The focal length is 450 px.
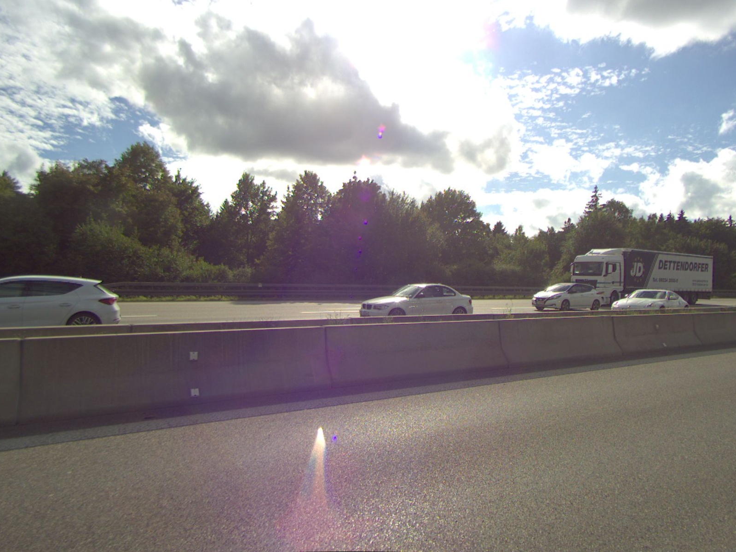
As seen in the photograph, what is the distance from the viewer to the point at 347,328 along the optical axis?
21.7 ft

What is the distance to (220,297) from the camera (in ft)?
88.6

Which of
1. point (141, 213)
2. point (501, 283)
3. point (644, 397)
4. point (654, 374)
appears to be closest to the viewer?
point (644, 397)

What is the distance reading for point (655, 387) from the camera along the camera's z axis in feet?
21.9

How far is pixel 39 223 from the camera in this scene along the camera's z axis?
28263mm

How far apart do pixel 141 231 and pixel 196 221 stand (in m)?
12.4

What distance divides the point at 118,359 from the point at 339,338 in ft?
9.28

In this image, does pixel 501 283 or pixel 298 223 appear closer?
pixel 298 223

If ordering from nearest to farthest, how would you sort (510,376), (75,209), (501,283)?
(510,376) → (75,209) → (501,283)

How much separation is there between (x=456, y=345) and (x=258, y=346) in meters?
3.42

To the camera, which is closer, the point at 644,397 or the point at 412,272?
the point at 644,397

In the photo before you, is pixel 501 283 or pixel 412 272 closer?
pixel 412 272

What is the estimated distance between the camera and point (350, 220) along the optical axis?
41335 mm

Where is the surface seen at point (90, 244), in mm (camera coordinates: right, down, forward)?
(-17973, -1981, 28771)

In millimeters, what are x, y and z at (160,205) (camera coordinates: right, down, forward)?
(-17226, -5580, 37097)

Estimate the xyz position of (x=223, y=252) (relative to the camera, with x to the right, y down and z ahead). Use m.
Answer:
(-15.67, -2.47, 48.63)

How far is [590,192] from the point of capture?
77.4 m

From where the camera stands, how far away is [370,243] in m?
42.1

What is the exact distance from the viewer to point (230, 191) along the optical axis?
2207 inches

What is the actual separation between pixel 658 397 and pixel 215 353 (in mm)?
5782

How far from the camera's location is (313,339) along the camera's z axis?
6274 mm

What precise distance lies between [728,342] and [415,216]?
116 ft

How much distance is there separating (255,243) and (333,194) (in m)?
18.7
